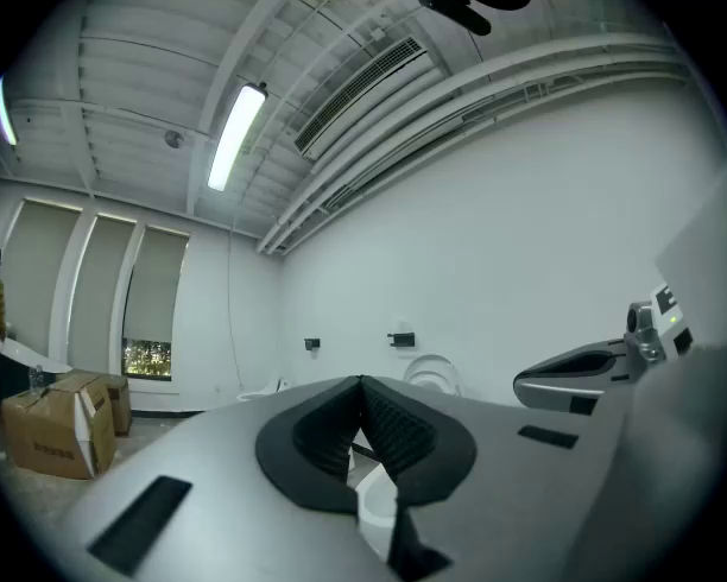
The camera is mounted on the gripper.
From the camera, how far is the spot at <299, 327>?
=> About 226 cm
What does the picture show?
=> A fisheye view from a robot gripper of a white-walled room with cardboard boxes, tall windows with shades, white toilet-like fixtures and exposed ceiling pipes, with a second gripper at the right.
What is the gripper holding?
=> The gripper isn't holding anything.
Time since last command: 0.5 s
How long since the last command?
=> 0.5 s
